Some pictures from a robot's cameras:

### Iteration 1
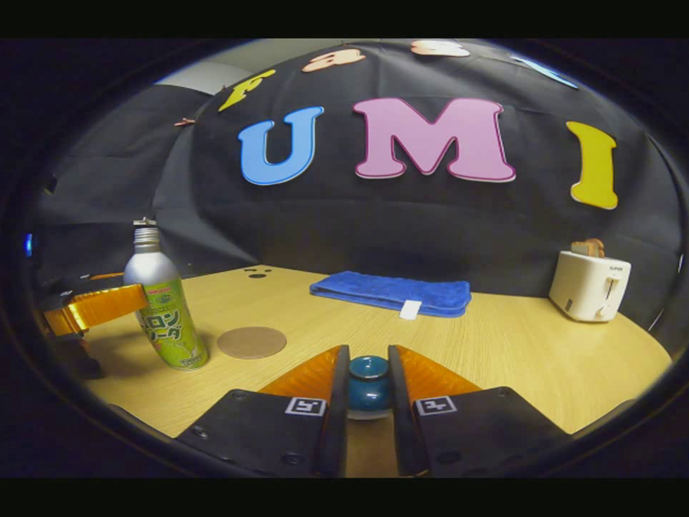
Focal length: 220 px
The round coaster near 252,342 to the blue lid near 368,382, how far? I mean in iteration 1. roughly 21.2 centimeters
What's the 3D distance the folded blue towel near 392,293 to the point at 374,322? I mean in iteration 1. roughly 12.4 centimeters

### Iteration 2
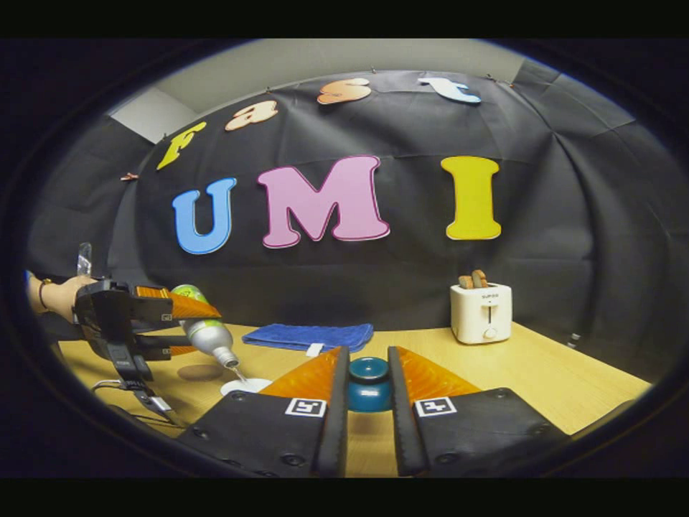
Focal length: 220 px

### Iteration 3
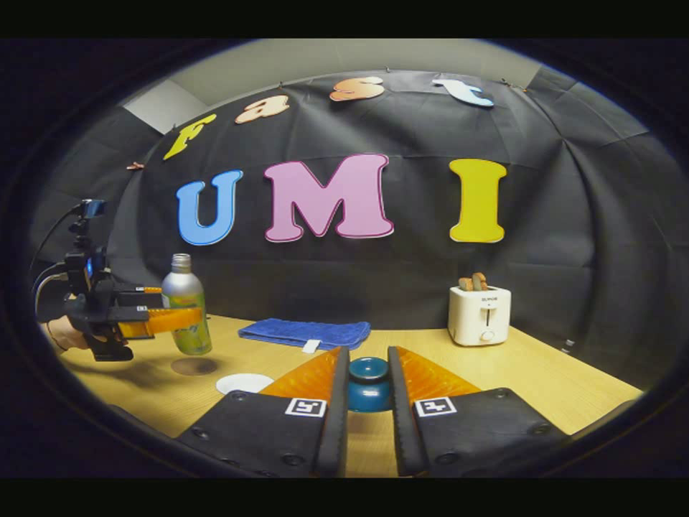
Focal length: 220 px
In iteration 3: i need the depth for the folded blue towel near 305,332 roughly 55.9 centimeters
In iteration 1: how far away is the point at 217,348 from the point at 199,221 roughly 58.7 centimeters
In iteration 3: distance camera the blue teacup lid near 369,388 roughly 10.2 centimeters
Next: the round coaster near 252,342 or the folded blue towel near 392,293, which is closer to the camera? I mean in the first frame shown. the round coaster
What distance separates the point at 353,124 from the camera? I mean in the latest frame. roughly 52.2 centimeters
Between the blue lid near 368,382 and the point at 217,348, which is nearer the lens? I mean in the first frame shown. the blue lid near 368,382
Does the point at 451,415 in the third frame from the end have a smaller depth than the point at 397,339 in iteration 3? yes
